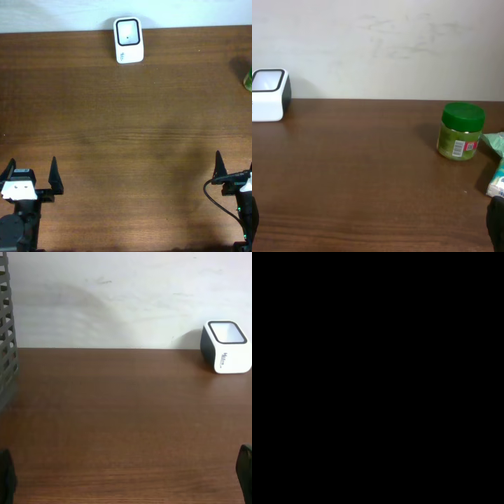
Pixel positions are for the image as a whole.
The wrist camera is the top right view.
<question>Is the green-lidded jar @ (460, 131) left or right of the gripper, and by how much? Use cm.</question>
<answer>Just about 14.2 cm to the right.</answer>
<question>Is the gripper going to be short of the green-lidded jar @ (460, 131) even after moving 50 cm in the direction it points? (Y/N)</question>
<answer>N</answer>
